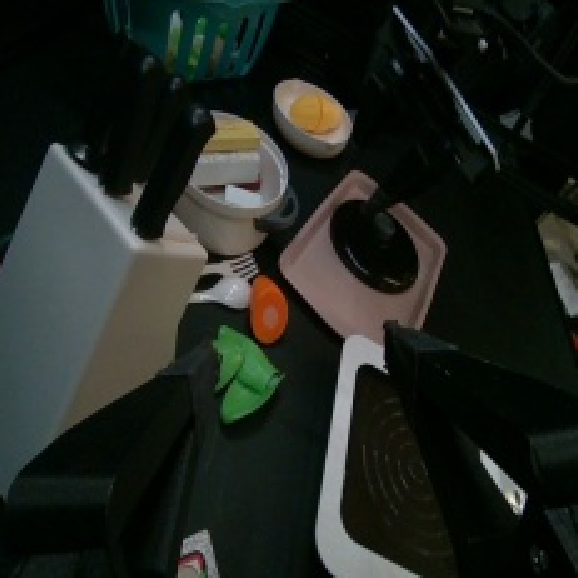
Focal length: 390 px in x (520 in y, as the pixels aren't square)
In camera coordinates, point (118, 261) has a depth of 17.5 cm.
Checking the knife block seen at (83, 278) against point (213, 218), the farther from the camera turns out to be point (213, 218).
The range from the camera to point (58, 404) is 18.9 cm.
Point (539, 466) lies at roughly 5.0 cm from the camera.
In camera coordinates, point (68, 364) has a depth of 18.6 cm.
